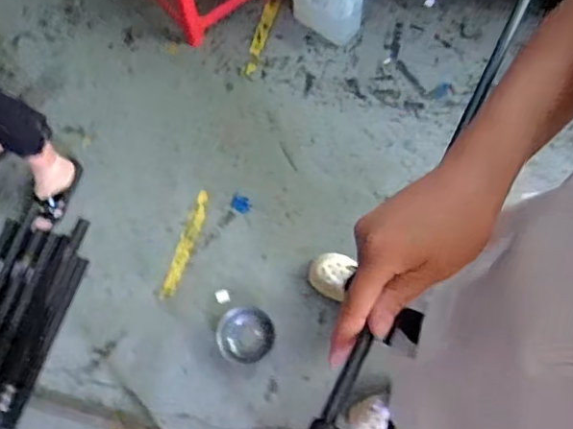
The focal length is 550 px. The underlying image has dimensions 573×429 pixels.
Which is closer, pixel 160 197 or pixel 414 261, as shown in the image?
pixel 414 261

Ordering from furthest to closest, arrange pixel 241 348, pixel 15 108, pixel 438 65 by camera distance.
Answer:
pixel 438 65 → pixel 241 348 → pixel 15 108

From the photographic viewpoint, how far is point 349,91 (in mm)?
1521

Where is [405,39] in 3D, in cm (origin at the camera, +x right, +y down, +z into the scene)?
(33.3, -49.0, 153.0)

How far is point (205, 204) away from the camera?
145.2 centimetres

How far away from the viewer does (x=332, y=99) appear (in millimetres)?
1517

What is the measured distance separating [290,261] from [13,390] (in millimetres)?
725

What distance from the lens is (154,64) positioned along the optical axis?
1.57 meters

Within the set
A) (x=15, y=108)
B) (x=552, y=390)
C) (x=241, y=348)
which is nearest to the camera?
(x=552, y=390)

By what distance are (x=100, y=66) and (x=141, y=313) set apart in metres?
0.69

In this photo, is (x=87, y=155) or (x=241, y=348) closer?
(x=241, y=348)

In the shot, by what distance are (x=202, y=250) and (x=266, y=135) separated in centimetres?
35.7

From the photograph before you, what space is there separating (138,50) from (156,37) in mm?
63

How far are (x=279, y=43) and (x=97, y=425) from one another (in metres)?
1.12

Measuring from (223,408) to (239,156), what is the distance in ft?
2.11

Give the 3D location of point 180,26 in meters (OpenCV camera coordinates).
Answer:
(-0.308, -0.548, 1.601)

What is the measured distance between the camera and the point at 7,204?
155.8 centimetres

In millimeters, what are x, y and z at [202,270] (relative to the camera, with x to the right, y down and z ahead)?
(-215, 143, 1416)

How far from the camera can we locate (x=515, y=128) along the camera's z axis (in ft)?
1.20

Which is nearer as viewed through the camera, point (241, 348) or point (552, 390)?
point (552, 390)

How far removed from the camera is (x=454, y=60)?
4.907ft

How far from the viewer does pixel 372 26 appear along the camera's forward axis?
155.0cm

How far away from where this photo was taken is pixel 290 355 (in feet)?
4.36
